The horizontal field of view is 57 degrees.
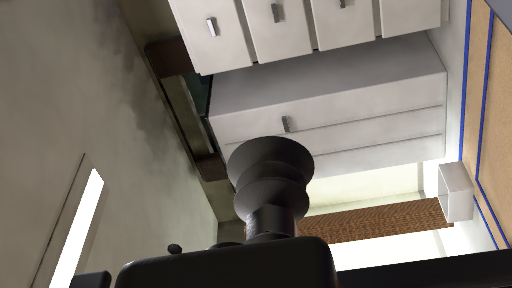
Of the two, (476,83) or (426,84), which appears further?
(426,84)

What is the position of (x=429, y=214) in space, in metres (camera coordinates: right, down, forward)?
(1.742, 0.708, 4.778)

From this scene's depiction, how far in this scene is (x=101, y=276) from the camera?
228.1cm

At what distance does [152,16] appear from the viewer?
4.92 metres

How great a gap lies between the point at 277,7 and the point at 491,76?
165.5 centimetres

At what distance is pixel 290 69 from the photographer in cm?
487.5

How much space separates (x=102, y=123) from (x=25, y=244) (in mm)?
1457

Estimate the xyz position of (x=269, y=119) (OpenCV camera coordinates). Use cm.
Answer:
(13.1, -23.7, 460.9)

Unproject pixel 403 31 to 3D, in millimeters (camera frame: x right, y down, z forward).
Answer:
(1217, -928, 3924)

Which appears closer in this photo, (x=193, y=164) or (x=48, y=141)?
(x=48, y=141)

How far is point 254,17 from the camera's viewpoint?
384.3 centimetres

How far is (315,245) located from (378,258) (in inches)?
249.73

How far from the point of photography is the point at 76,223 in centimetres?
333.6

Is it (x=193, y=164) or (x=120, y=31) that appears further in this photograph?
(x=193, y=164)

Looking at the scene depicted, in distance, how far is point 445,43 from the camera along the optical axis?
13.714 feet

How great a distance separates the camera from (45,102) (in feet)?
10.82

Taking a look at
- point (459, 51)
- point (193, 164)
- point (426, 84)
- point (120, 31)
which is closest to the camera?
point (459, 51)

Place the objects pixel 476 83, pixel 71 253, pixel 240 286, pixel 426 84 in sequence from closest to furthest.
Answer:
pixel 240 286 < pixel 71 253 < pixel 476 83 < pixel 426 84

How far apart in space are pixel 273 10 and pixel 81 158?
188.1 centimetres

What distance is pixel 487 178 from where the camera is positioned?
3.65 metres

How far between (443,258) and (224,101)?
9.697 ft

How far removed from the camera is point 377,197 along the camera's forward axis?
6.76m

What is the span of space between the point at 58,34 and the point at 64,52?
0.14 m
